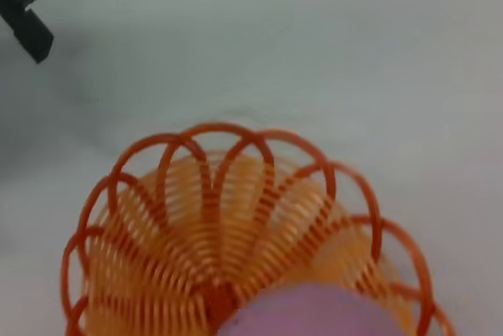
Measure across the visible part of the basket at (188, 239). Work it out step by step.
Real size ~ 12.1 cm
Edges: (67, 246), (417, 246)
Size in pixels = 417 - 67 = 350 px
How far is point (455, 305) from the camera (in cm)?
30.0
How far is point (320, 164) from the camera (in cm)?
29.5
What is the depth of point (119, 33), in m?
0.40
